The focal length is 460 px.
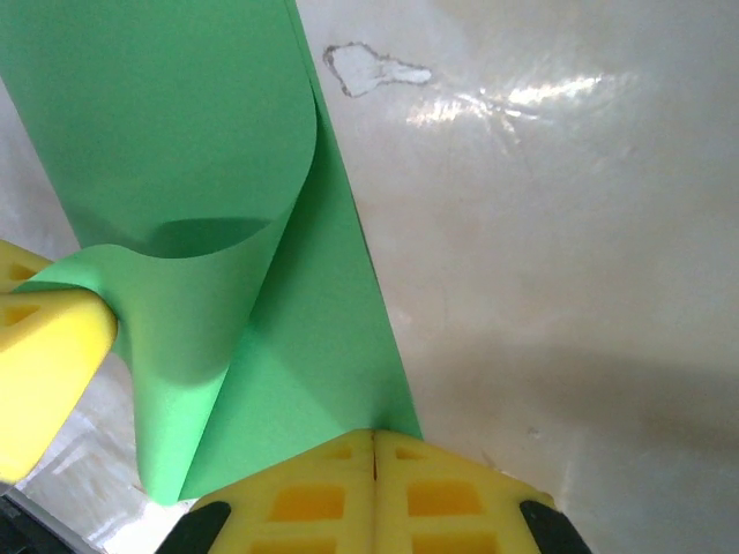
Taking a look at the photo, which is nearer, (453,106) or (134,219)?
(453,106)

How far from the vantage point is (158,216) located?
103mm

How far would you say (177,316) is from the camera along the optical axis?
0.091 metres

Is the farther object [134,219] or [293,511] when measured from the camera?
[134,219]

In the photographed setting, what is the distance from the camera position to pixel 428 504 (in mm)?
71

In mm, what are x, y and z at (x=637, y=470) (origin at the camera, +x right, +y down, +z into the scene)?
(38, 27, 64)

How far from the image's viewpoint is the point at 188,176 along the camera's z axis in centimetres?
9.2

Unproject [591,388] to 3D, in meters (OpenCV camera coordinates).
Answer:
(0.031, 0.015, 0.063)

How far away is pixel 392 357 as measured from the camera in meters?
0.081

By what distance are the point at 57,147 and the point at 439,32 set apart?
109mm

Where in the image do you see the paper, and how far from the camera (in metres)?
(299, 345), 0.093 metres

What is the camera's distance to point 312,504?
7.1 centimetres

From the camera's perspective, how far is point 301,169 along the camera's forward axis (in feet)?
0.247

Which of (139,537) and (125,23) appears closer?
(125,23)

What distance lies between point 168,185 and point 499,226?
7.2 centimetres

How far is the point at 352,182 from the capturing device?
72 mm

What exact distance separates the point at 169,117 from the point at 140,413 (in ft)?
0.244
